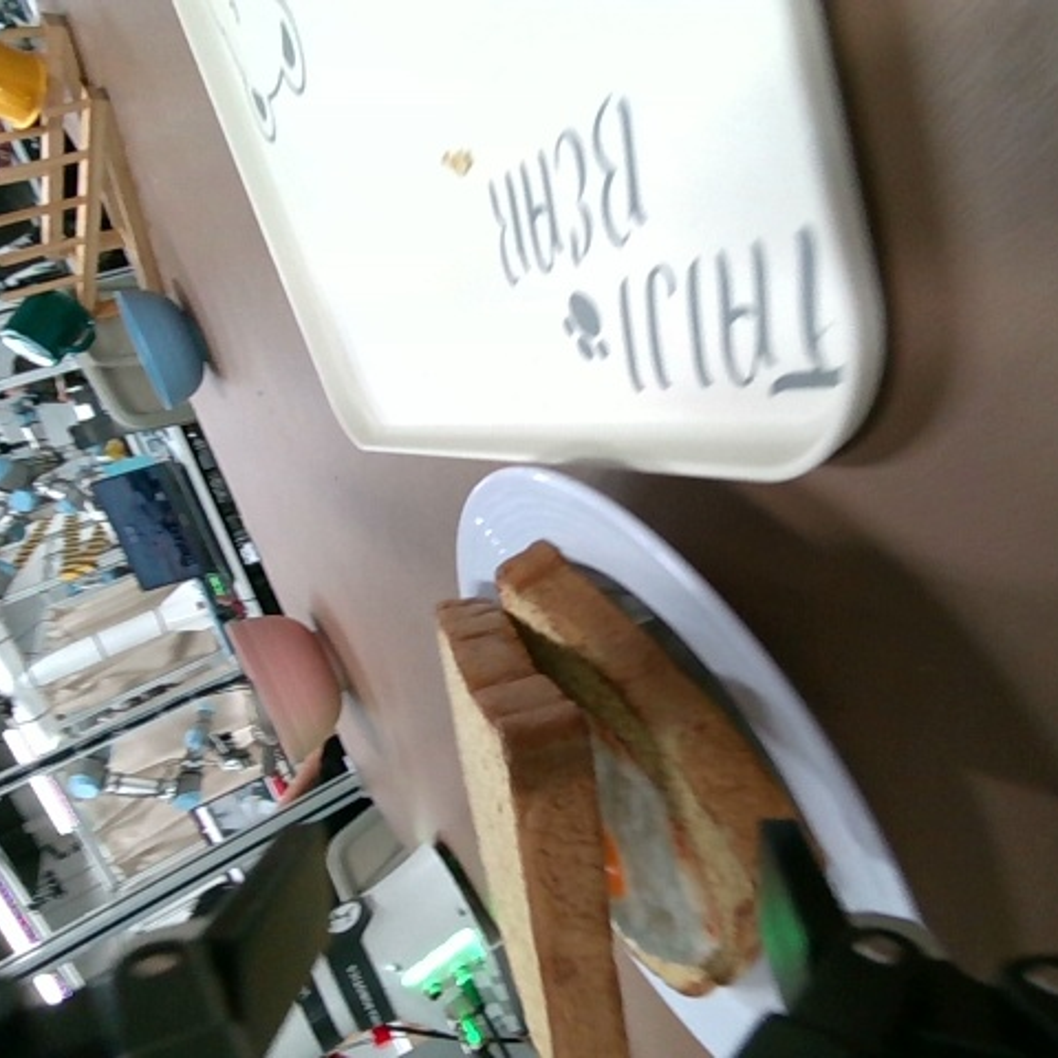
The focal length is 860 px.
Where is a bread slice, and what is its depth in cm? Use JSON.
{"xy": [655, 721], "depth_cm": 20.8}
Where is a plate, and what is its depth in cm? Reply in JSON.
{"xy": [519, 505], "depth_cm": 24.7}
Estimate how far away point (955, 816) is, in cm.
19.2
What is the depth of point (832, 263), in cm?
15.1
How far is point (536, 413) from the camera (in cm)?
28.5
